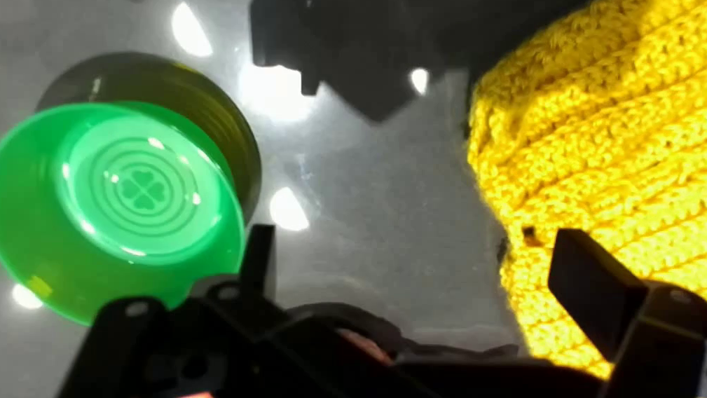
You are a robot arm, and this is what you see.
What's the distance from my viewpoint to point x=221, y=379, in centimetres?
around 11.4 centimetres
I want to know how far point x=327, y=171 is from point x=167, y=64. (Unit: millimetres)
around 96 millimetres
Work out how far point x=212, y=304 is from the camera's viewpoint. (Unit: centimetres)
around 10.9 centimetres
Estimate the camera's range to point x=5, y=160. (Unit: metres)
around 0.217 metres
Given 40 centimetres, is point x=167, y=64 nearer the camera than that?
yes
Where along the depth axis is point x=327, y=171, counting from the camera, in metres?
around 0.272 metres
